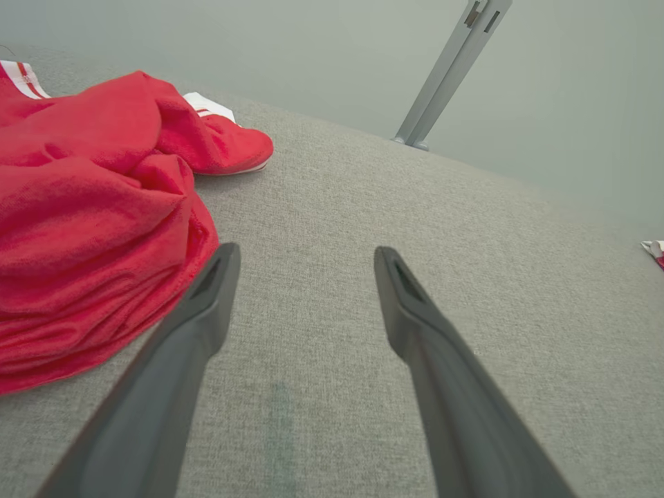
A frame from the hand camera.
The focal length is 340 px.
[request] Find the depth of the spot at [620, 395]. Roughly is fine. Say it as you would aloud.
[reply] twenty-three centimetres
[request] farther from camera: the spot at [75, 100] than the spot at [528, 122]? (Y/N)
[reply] N
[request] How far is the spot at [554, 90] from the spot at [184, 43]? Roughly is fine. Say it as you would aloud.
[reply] sixty-three centimetres
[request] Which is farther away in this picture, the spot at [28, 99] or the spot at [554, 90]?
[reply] the spot at [554, 90]
